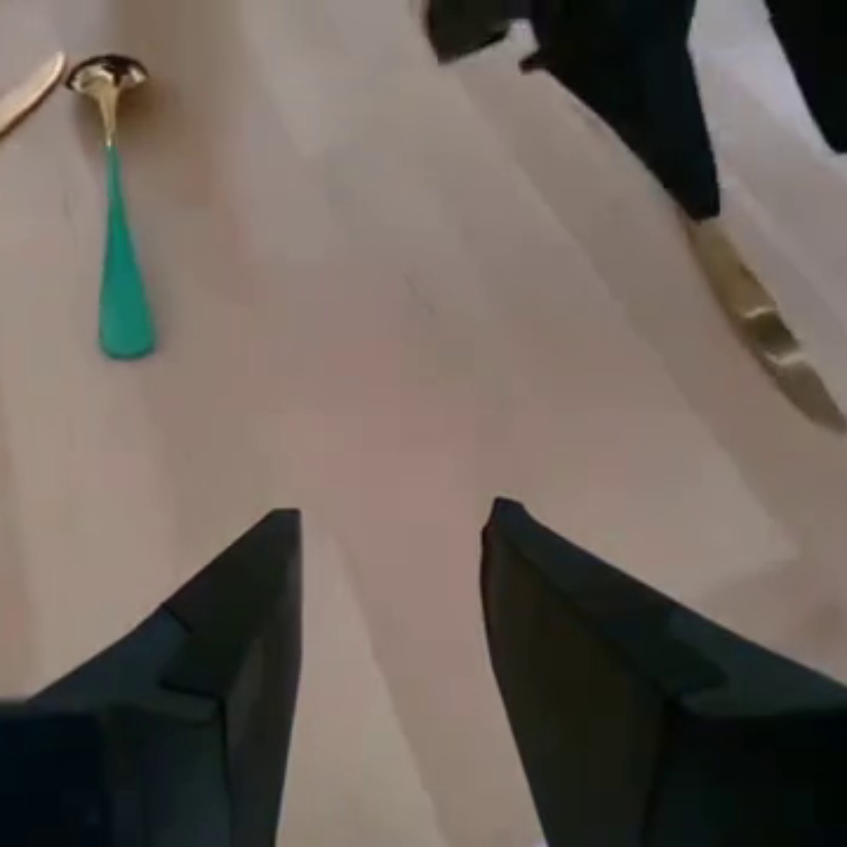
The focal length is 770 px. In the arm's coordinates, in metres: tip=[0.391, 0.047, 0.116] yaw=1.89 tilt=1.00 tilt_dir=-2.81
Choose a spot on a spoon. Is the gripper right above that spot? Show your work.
Spoon: at (107, 74)
Going straight down, the gripper lands at: (368, 758)
Offset right in the image ≈ -0.121 m
Offset up in the image ≈ 0.312 m
Image right, in the arm's axes = (cos(yaw), sin(yaw)) = (cos(1.89), sin(1.89)) = (-0.314, 0.949)
Image up, in the arm's axes = (-sin(yaw), cos(yaw)) = (-0.949, -0.314)
Move = offset right × image right + offset up × image up = -0.121 × (-0.314, 0.949) + 0.312 × (-0.949, -0.314) = (-0.258, -0.213) m
New position = tip + move = (0.391, 0.047) + (-0.258, -0.213) = (0.133, -0.166) m
Distance to move = √((-0.258)² + (-0.213)²) = 0.335 m
Lined up (within 0.02 m)? 0.335 ≥ 0.02, so no
